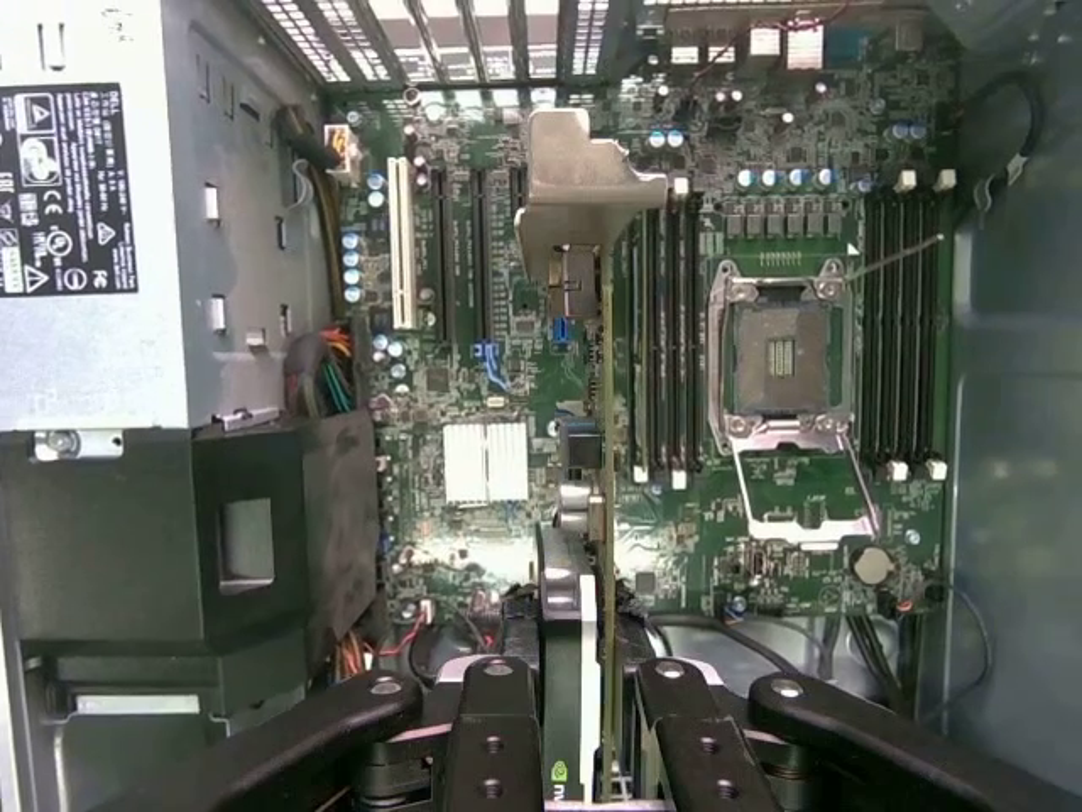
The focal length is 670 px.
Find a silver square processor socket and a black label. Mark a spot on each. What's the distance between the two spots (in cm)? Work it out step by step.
Silver square processor socket: at (788, 345), depth ~ 35.1 cm
Black label: at (103, 219), depth ~ 20.8 cm
Offset in the image plane ~ 27.0 cm
Depth offset = 35.1 - 20.8 = 14.3 cm
Total distance = sqrt(offset in the image plane**2 + depth offset**2) = sqrt(27.0**2 + 14.3**2) = 30.6 cm
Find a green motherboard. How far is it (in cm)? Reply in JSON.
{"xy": [480, 362], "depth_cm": 35.5}
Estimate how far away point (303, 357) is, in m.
0.292
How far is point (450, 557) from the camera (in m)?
0.365
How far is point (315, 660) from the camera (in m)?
0.263
